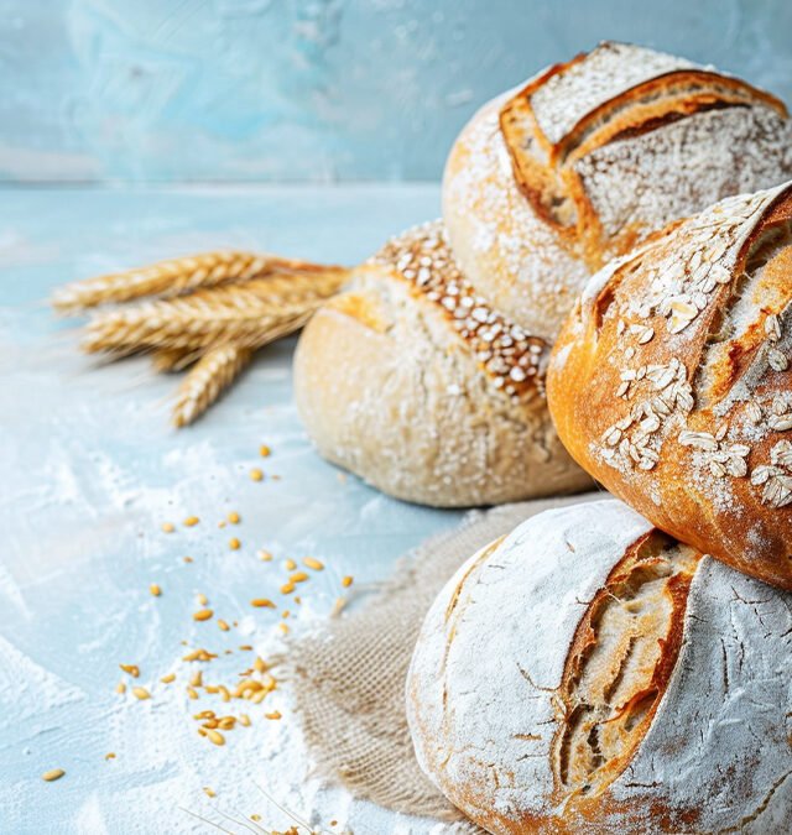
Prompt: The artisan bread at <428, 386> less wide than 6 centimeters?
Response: No.

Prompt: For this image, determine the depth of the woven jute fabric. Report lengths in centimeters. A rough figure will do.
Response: 74

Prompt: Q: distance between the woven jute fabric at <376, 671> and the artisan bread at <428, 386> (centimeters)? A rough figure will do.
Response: 17

